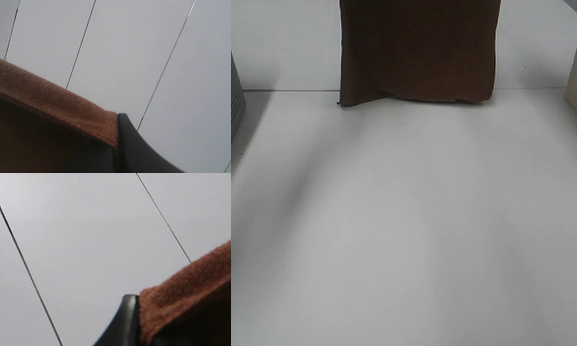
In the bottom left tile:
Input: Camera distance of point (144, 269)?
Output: Depth: 0.826 meters.
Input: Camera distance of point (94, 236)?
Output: Depth: 0.834 meters.
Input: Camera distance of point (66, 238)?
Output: Depth: 0.830 meters.
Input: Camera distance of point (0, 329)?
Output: Depth: 0.770 meters.
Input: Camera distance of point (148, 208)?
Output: Depth: 0.862 meters.
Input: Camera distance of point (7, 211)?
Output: Depth: 0.842 meters.
